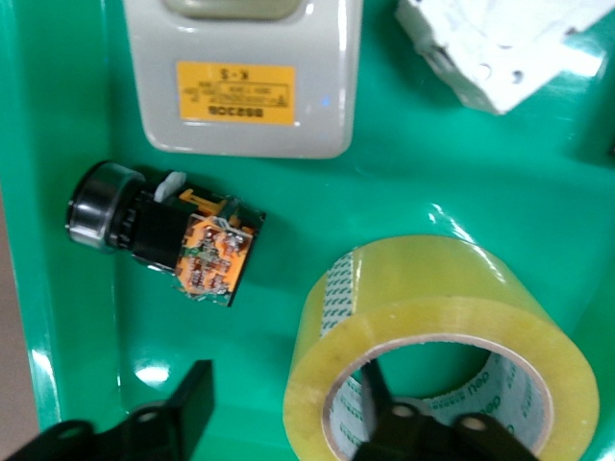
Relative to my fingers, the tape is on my right.
